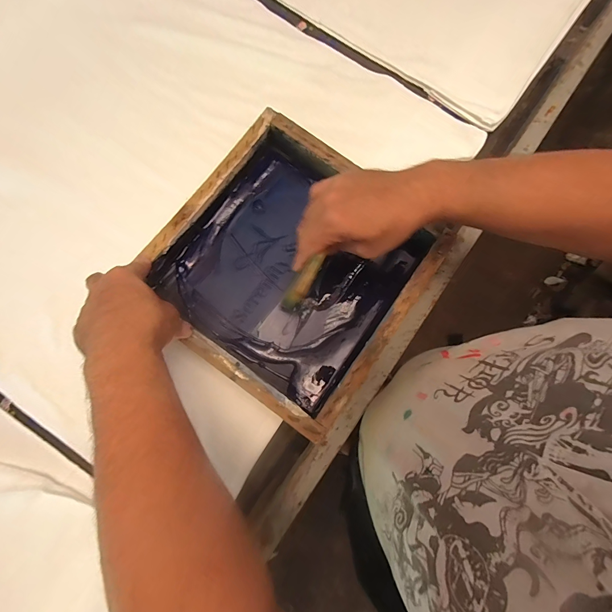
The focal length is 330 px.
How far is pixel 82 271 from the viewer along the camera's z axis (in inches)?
18.45

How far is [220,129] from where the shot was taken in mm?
520

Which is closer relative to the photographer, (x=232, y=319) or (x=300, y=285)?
(x=300, y=285)

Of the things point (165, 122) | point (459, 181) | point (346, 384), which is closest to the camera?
point (459, 181)

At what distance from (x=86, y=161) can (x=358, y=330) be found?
471mm

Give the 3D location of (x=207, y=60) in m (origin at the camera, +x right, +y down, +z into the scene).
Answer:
(-0.160, -0.399, 0.536)

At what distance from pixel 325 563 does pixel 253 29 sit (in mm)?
1709

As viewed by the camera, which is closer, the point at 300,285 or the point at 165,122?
the point at 300,285

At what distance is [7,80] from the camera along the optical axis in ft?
1.636

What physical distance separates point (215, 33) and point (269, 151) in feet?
0.754

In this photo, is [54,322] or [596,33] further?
[596,33]

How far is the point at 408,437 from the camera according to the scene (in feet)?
1.092

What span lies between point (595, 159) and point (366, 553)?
0.514 m

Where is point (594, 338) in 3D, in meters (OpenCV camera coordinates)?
(0.238, 0.027, 0.272)

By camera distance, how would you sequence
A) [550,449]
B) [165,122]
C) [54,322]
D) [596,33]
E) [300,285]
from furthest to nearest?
[596,33], [165,122], [54,322], [300,285], [550,449]

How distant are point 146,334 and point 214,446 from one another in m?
0.202

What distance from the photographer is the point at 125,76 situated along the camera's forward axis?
50.6 cm

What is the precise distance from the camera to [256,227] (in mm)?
488

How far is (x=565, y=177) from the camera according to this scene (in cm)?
29.1

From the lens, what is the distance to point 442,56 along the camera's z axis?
56.0 centimetres

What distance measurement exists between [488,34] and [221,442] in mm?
778

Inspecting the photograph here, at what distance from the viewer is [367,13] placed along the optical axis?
558 millimetres

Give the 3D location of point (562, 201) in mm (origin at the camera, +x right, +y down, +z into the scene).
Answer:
(228, -93, 293)
